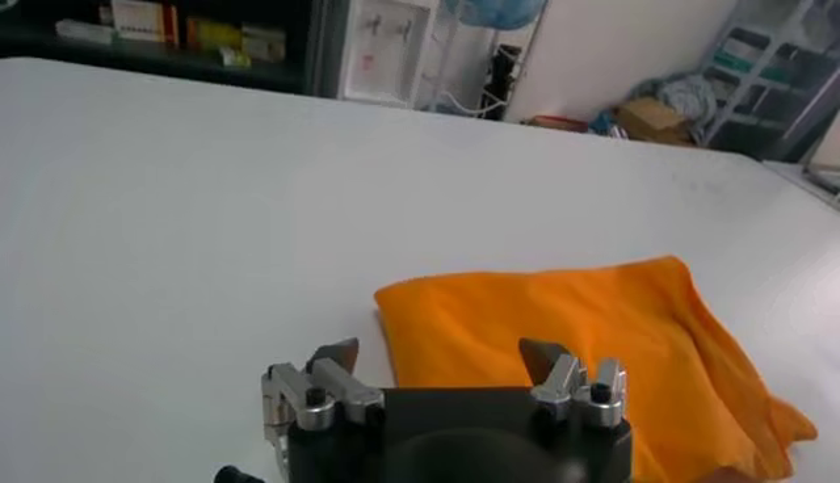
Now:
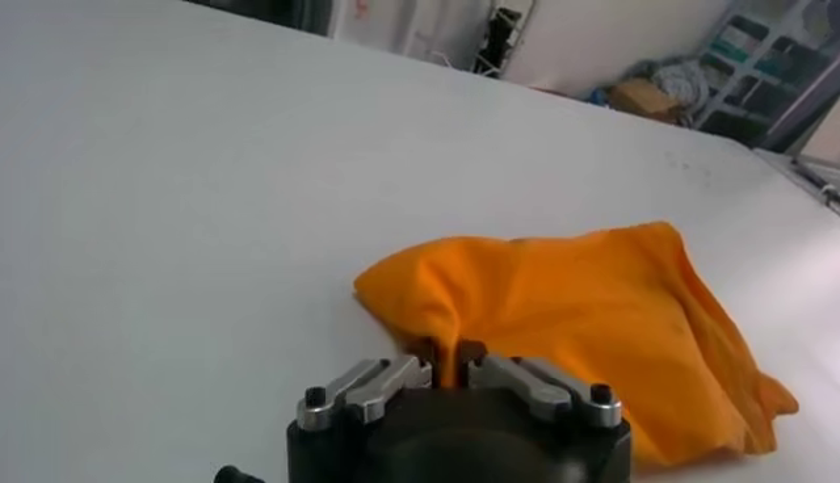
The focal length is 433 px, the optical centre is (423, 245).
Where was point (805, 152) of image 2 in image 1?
[815, 160]
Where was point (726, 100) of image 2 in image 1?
[736, 110]
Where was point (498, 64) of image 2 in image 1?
[503, 97]
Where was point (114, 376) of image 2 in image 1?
[182, 429]
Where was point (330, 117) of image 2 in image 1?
[348, 176]
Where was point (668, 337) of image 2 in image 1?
[676, 362]
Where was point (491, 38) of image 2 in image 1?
[495, 73]
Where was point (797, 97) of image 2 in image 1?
[809, 101]
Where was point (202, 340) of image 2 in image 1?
[252, 393]
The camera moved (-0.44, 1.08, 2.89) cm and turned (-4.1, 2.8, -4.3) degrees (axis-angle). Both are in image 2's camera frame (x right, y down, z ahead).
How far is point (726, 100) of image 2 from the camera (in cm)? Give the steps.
Match in image 1: (736, 110)
Lens distortion: small
Without the rotation = (736, 110) rotated by (4.1, -2.8, 4.3) degrees = (722, 104)
Parallax in x = 722 - 726 = -4 px, too small to triangulate
Estimated depth ≈ 241.2 cm
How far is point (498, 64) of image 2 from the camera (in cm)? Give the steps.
Match in image 1: (503, 97)
Lens distortion: small
Without the rotation = (503, 97) rotated by (4.1, -2.8, 4.3) degrees = (495, 69)
Parallax in y = 69 - 64 = 5 px, too small to triangulate
Estimated depth ≈ 180.7 cm
